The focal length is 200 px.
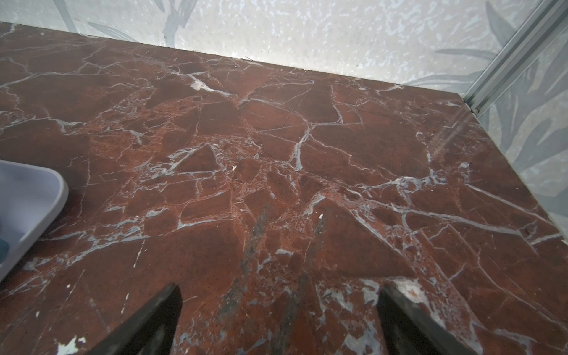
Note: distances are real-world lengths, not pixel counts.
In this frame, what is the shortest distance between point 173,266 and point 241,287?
0.181 feet

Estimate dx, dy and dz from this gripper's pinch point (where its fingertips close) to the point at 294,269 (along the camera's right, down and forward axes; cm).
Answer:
(1.6, 1.8, 6.7)

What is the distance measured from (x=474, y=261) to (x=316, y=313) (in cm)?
15.3

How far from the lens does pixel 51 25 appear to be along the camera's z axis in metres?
0.409

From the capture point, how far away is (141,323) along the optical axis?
6.9 cm

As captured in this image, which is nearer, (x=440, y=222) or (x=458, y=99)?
(x=440, y=222)

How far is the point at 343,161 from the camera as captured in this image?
0.774ft

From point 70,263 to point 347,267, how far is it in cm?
21.5

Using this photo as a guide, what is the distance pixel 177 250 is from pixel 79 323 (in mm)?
67

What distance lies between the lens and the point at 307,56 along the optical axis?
387 millimetres

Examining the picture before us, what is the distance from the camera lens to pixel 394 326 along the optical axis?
0.081 metres

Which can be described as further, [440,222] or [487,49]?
[487,49]

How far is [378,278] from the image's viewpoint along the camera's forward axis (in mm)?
162

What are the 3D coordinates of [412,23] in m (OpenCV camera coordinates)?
(0.226, -0.241, 0.332)

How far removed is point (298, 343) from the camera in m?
0.134

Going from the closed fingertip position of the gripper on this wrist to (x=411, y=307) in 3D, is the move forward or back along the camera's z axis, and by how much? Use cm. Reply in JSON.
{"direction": "back", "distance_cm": 2.1}

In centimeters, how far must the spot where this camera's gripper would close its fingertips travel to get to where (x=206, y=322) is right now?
7.5

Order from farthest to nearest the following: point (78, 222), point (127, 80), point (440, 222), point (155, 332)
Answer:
point (127, 80) → point (440, 222) → point (78, 222) → point (155, 332)

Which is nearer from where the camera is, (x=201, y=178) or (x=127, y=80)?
(x=201, y=178)

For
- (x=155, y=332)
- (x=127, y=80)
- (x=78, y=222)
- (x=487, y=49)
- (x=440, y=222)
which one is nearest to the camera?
(x=155, y=332)

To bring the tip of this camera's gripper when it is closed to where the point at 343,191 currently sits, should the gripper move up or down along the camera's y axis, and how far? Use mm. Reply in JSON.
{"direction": "up", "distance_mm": 38}

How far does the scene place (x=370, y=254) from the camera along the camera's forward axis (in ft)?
0.569

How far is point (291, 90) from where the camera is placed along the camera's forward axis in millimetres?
317

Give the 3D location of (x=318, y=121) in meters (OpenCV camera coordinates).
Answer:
(0.058, -0.074, 0.277)

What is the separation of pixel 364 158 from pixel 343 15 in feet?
0.831

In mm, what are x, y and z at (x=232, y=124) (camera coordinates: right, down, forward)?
(-57, -65, 258)

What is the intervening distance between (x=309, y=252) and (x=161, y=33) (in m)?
0.468
